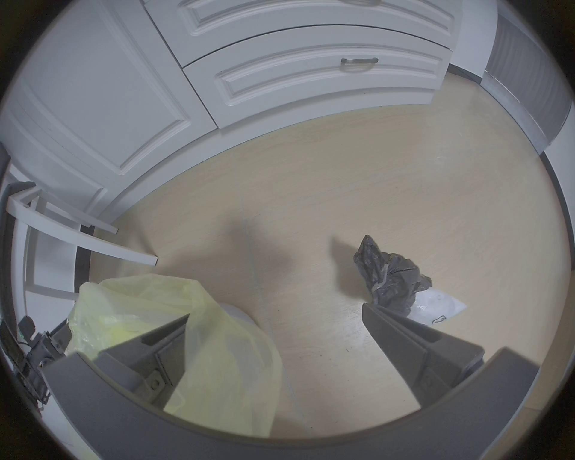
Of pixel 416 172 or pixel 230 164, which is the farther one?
pixel 230 164

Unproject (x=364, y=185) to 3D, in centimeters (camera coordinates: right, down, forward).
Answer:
(17.2, -10.0, 31.8)

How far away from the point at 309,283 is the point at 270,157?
0.324 m

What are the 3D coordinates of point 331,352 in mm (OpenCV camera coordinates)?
(79, 220, 230)

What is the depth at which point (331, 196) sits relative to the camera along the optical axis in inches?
12.75

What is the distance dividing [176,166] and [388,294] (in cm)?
60.3

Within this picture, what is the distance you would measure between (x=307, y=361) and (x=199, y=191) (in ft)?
1.583

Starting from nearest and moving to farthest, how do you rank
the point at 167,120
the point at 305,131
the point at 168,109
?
the point at 168,109 → the point at 167,120 → the point at 305,131

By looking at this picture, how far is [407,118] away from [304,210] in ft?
1.630

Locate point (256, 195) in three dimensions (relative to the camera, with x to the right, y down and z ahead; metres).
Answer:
(-0.073, -0.082, 0.357)

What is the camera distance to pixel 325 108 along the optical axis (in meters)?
0.381

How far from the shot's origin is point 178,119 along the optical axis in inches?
11.02

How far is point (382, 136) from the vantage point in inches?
13.94

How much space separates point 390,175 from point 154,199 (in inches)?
28.47

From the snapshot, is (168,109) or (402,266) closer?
(402,266)

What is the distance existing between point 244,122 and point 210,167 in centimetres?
16.7

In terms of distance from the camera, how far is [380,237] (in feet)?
0.914

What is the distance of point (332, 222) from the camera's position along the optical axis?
30.6 cm

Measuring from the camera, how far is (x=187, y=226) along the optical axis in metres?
0.368

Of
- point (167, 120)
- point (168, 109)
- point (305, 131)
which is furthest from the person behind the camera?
point (305, 131)

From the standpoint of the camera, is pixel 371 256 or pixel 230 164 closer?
pixel 371 256

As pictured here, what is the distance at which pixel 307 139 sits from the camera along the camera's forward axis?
389 millimetres

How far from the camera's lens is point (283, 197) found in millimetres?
343
